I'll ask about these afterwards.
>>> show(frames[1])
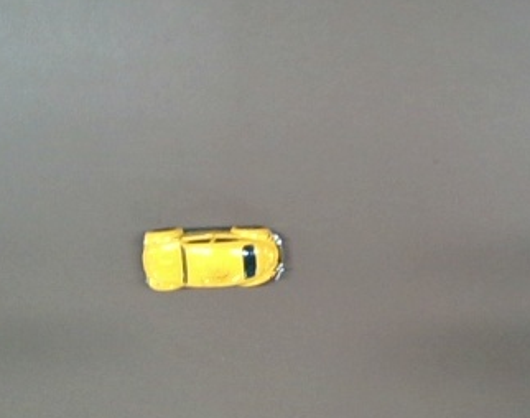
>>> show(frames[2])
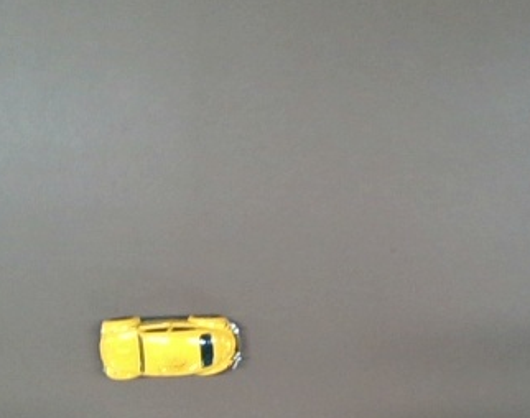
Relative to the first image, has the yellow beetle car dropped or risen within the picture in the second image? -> dropped
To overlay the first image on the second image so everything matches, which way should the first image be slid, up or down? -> down
